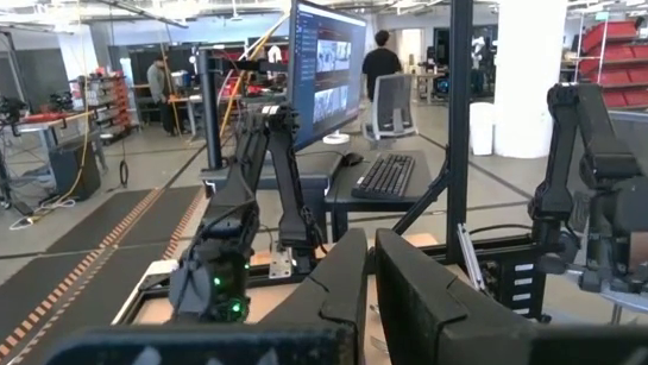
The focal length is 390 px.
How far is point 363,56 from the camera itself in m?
1.440

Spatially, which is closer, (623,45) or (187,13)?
(623,45)

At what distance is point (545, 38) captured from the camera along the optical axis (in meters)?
3.379

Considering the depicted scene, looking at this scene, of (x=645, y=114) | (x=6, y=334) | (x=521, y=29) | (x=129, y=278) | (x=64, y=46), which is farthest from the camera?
(x=64, y=46)

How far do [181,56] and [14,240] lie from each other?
2850 mm

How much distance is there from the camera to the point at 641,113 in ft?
3.342

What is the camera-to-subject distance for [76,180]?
11.869ft

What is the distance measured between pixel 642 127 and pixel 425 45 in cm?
395.7

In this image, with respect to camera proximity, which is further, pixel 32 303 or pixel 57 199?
pixel 57 199

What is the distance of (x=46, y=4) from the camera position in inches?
174.32

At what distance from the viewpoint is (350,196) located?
46.67 inches

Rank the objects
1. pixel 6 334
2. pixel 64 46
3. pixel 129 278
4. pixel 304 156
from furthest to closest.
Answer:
pixel 64 46
pixel 129 278
pixel 6 334
pixel 304 156

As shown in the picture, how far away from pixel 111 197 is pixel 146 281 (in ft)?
10.410

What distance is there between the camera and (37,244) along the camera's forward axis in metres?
2.839

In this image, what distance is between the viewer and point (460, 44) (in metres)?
0.736

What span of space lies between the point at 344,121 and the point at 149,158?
403.6 centimetres

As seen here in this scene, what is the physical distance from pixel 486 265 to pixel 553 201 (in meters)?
0.216

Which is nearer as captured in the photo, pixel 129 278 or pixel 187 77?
pixel 129 278

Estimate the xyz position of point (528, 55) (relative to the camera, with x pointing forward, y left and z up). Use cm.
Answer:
(345.5, -188.4, 117.2)

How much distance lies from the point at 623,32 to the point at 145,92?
5.287m

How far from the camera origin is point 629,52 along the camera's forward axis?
11.310 feet

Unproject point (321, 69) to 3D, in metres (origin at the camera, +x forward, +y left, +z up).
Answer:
(1.119, 0.007, 0.329)

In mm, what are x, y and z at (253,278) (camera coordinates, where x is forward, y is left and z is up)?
(876, 158, -217)
